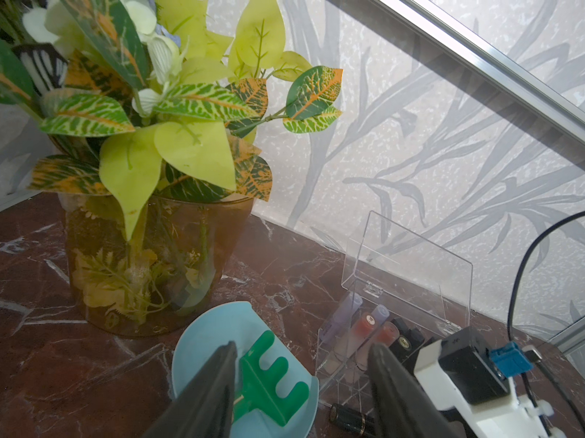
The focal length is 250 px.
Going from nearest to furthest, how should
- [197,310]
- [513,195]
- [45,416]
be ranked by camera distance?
[45,416] → [197,310] → [513,195]

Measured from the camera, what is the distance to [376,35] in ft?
1.248

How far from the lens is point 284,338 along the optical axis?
1.026 feet

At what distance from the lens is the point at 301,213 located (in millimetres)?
536

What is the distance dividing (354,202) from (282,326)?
0.959 feet

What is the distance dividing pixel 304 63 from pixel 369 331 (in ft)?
0.918

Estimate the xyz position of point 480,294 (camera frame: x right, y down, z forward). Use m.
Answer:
(0.486, 0.183, 0.617)

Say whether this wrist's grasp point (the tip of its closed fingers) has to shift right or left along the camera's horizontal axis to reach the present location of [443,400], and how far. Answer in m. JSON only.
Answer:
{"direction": "right", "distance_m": 0.095}

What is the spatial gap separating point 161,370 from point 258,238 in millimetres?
240

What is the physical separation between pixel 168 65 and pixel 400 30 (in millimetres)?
388

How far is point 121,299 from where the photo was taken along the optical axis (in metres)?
0.228

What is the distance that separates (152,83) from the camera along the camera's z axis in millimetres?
142

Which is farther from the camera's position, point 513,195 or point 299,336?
point 513,195

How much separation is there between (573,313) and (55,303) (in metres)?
1.061

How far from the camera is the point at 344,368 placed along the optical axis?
293mm

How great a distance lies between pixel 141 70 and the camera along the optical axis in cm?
13.0

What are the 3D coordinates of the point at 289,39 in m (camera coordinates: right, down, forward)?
(-0.004, -0.268, 0.390)

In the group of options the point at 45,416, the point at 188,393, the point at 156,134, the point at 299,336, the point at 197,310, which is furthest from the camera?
the point at 299,336

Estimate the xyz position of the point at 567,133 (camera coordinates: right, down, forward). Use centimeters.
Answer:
(46.7, -13.6, 39.9)

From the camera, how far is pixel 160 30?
15.6cm

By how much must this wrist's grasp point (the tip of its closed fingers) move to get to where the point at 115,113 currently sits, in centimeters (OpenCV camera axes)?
(-8.4, -9.5, 1.9)

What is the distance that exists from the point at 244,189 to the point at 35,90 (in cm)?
11.7

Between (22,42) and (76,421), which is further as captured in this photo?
(76,421)

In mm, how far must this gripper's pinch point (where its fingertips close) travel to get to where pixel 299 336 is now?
247

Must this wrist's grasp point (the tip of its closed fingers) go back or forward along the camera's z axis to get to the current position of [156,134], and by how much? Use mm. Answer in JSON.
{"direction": "forward", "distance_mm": 21}

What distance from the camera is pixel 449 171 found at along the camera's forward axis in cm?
47.5

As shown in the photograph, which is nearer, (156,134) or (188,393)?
(188,393)
